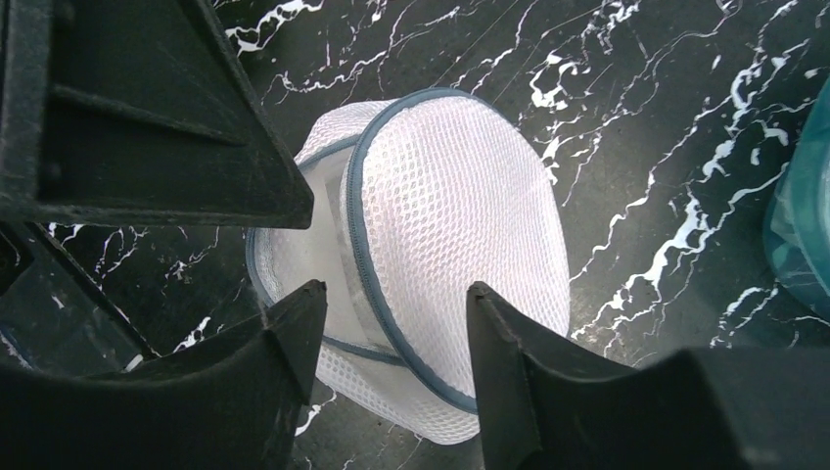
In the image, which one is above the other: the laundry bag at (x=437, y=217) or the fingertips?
The laundry bag at (x=437, y=217)
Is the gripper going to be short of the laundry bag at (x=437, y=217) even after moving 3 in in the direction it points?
No
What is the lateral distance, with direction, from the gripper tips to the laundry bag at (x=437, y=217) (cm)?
right by 1.7
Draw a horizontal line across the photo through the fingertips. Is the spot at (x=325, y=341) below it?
Yes
